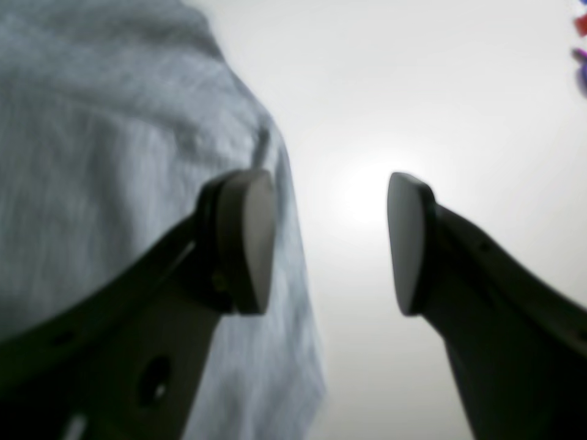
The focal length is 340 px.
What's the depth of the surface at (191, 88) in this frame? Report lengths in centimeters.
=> 21.7 cm
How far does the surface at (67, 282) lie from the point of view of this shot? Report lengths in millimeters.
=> 175 mm
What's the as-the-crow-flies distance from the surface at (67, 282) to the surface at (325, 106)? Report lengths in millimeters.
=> 195 mm
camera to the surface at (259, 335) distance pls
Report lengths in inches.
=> 8.1 in
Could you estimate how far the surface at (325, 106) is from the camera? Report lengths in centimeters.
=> 25.6 cm
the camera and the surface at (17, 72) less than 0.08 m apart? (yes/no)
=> no
